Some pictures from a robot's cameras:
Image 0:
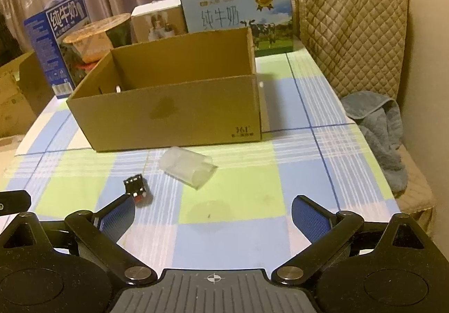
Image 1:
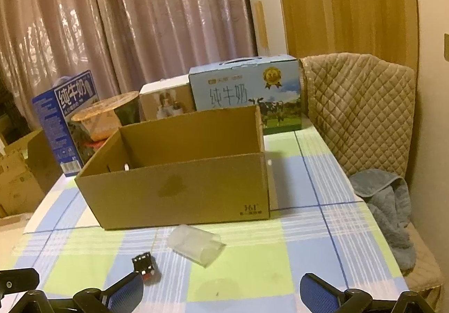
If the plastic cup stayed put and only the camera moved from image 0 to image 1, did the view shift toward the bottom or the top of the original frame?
the top
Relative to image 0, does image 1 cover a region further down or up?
up
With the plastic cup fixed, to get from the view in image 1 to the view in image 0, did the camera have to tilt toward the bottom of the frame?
yes
